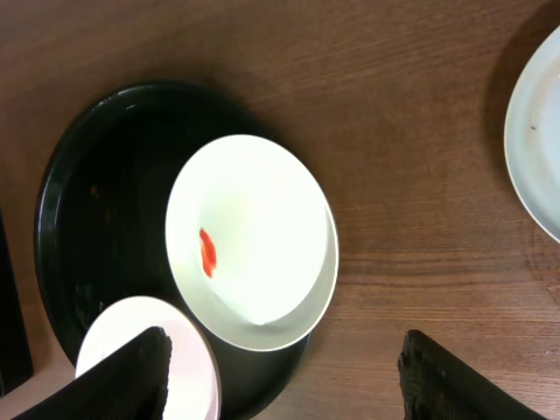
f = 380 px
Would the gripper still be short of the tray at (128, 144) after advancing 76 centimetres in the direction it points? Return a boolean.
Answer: false
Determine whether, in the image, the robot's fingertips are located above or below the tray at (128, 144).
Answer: below
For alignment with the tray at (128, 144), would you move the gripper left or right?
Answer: left
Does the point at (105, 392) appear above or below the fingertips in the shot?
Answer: below
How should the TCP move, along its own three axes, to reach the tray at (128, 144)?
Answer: left 17.2 centimetres, down 3.7 centimetres and forward 33.6 centimetres
